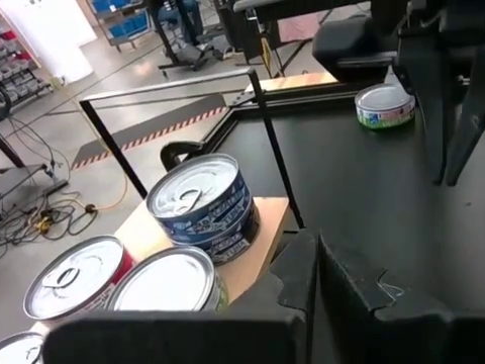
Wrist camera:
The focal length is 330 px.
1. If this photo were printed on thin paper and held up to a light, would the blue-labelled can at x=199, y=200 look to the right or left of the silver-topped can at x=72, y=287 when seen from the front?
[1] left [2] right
[2] right
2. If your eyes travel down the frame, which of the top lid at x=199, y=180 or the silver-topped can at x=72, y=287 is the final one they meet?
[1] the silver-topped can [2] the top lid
[1] the silver-topped can
